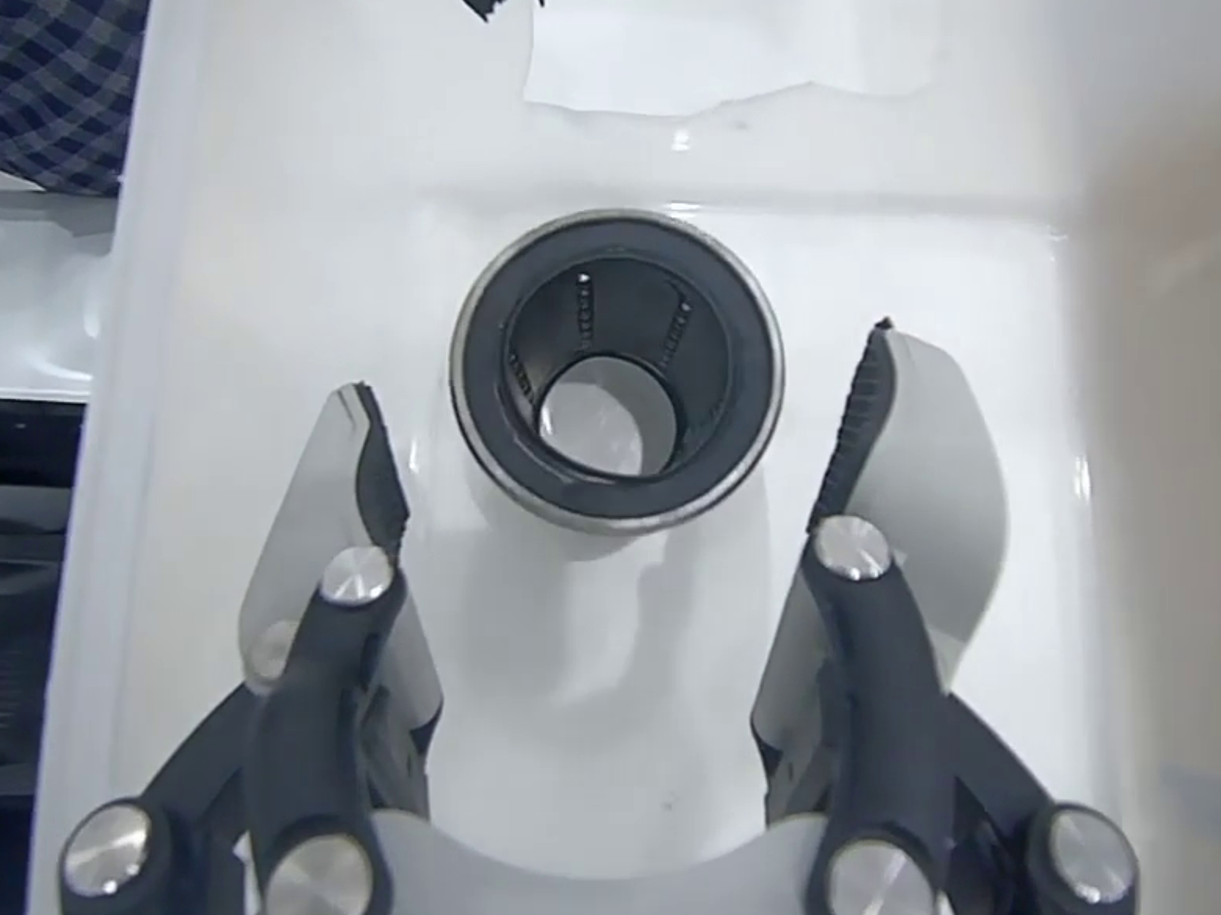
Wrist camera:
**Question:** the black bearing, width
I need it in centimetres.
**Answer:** Roughly 5.1cm.

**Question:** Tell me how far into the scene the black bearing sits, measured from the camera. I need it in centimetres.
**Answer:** 11.1cm or so.

